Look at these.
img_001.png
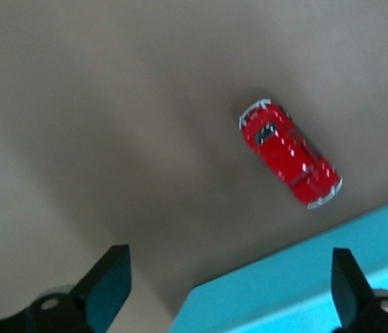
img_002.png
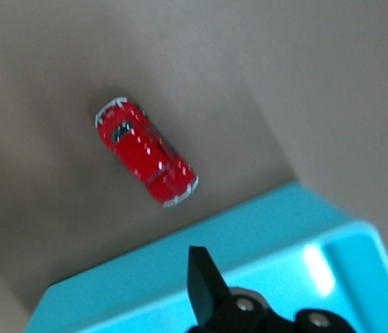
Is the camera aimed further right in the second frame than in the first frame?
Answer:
yes
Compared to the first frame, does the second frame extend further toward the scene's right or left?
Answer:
right
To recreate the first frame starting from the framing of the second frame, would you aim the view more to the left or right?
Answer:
left
